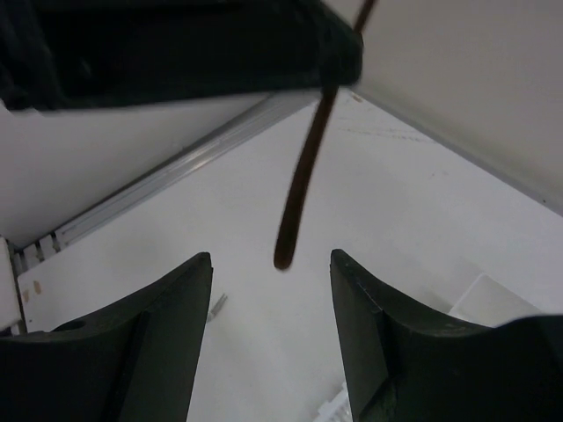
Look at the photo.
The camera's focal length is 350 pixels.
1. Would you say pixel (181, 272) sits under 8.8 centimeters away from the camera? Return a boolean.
false
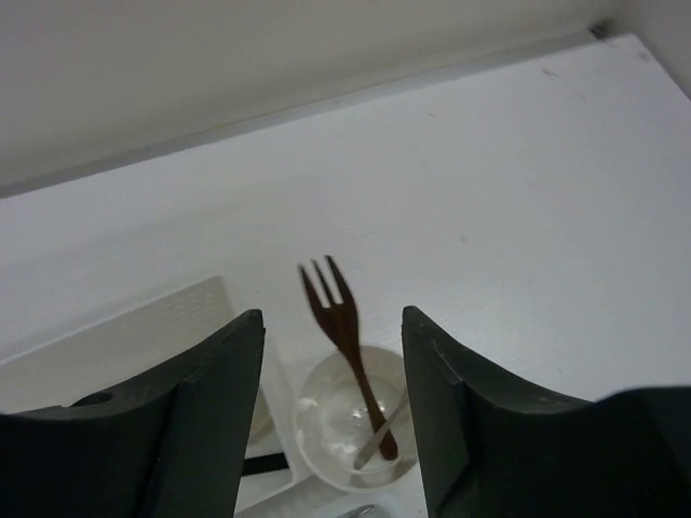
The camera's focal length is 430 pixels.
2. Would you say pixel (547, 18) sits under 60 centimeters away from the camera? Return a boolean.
true
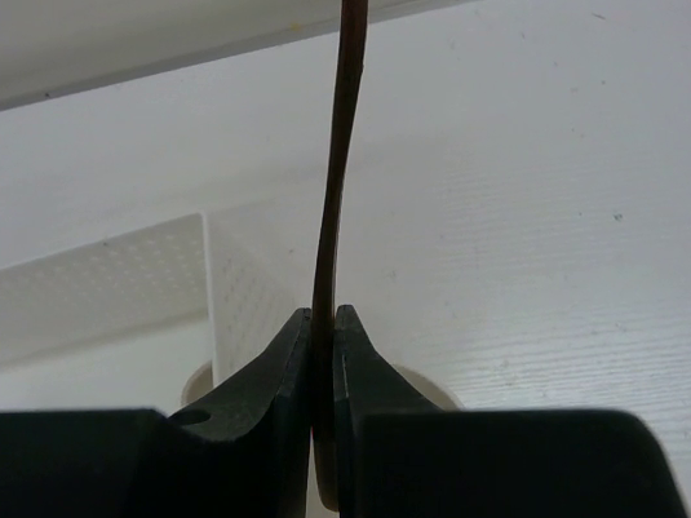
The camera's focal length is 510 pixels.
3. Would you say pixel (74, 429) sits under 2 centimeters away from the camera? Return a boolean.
false
